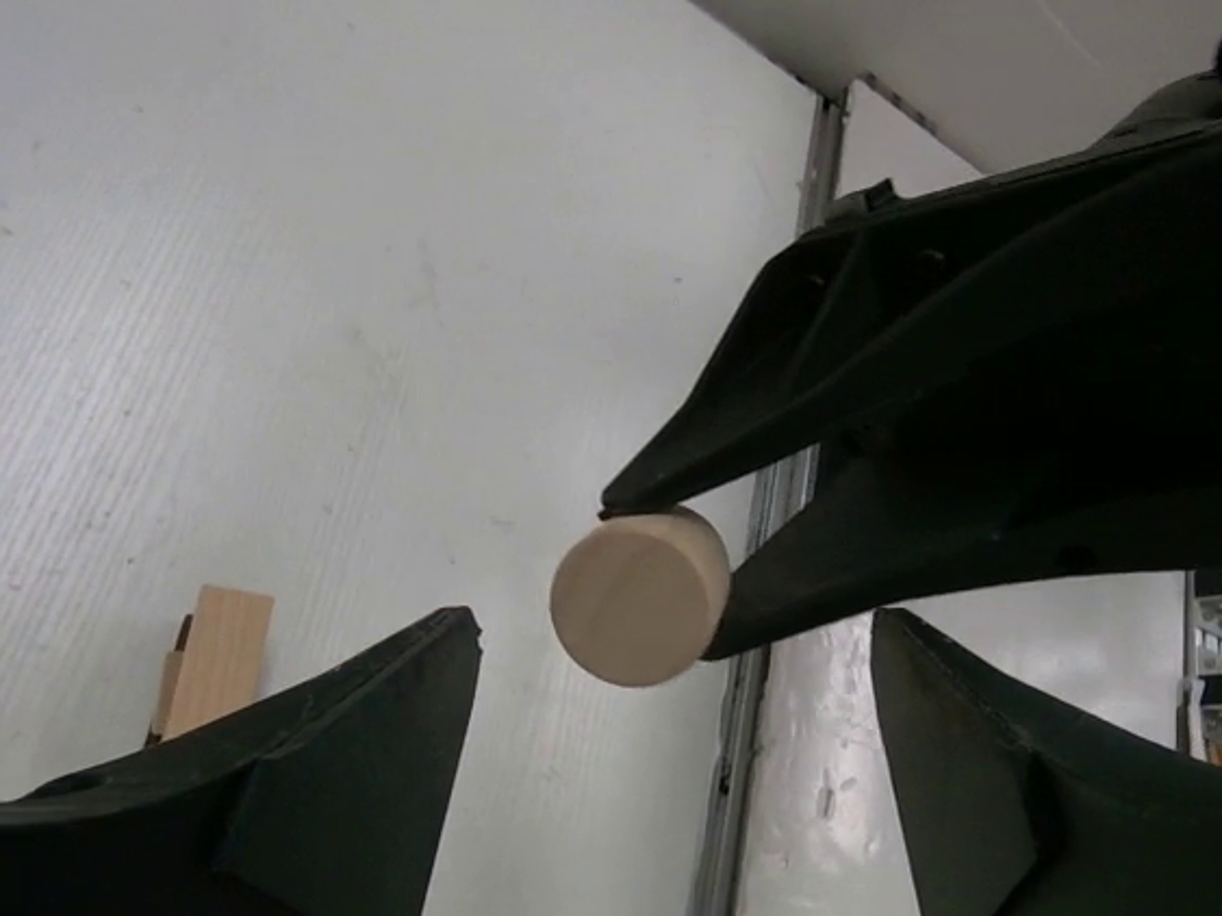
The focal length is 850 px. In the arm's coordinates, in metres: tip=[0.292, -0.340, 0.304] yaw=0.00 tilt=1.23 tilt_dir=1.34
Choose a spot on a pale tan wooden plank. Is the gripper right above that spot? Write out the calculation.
Pale tan wooden plank: pixel (220, 673)
Spot straight below the gripper: (665, 626)
Offset right in the image ≈ -0.056 m
Offset up in the image ≈ 0.008 m (measured parallel to the ground, though from here the point appears below the landing spot)
Image right, in the arm's axes = (cos(yaw), sin(yaw)) = (cos(0.00), sin(0.00)) = (1.000, 0.000)
Image up, in the arm's axes = (-sin(yaw), cos(yaw)) = (0.000, 1.000)
Move = offset right × image right + offset up × image up = -0.056 × (1.000, 0.000) + 0.008 × (0.000, 1.000) = (-0.056, 0.008) m
New position = tip + move = (0.292, -0.340) + (-0.056, 0.008) = (0.236, -0.332) m
Distance to move = √((-0.056)² + 0.008²) = 0.057 m
Lined up (within 0.02 m)? 0.057 ≥ 0.02, so no
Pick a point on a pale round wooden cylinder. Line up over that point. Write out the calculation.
Pale round wooden cylinder: pixel (639, 591)
Spot straight below the gripper: (665, 626)
Offset right in the image ≈ -0.005 m
Offset up in the image ≈ 0.006 m
Image right, in the arm's axes = (cos(yaw), sin(yaw)) = (cos(0.00), sin(0.00)) = (1.000, 0.000)
Image up, in the arm's axes = (-sin(yaw), cos(yaw)) = (0.000, 1.000)
Move = offset right × image right + offset up × image up = -0.005 × (1.000, 0.000) + 0.006 × (0.000, 1.000) = (-0.005, 0.006) m
New position = tip + move = (0.292, -0.340) + (-0.005, 0.006) = (0.287, -0.334) m
Distance to move = √((-0.005)² + 0.006²) = 0.008 m
Lined up before the move (within 0.02 m)? 0.008 < 0.02, so yes
